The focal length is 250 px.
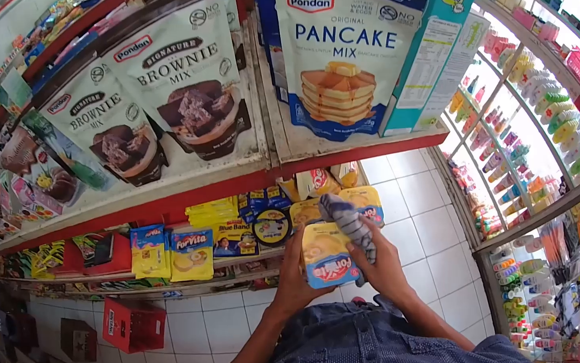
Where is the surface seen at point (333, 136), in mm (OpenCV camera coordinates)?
(50, -52, 273)

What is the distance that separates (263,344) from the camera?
363 millimetres

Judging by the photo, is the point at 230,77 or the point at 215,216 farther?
the point at 215,216

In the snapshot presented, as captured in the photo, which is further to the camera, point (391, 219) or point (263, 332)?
point (391, 219)

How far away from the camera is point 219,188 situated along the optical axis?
29.2cm

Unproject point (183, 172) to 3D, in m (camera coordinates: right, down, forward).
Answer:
(-0.126, -0.010, 0.268)

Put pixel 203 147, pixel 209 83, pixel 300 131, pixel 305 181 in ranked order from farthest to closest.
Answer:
pixel 305 181 → pixel 300 131 → pixel 203 147 → pixel 209 83

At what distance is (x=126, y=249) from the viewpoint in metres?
0.599

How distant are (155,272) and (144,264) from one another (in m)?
0.041

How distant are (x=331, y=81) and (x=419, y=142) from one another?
5.68 inches

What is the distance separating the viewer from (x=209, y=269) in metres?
0.600

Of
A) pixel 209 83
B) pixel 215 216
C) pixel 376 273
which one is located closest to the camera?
pixel 209 83

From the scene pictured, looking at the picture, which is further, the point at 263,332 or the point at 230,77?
the point at 263,332

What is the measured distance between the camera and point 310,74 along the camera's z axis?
0.214 metres

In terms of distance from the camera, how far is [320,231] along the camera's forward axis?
1.368ft

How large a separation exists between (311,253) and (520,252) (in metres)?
1.556

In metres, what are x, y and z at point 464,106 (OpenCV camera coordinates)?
(1.083, -0.476, 1.194)

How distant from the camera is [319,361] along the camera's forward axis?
0.792ft

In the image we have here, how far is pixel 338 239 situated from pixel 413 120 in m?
0.252

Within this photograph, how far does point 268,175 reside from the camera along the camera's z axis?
294 mm

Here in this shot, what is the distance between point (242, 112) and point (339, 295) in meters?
1.330

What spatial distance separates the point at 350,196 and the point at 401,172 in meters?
1.201

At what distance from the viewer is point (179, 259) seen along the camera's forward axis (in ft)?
2.040
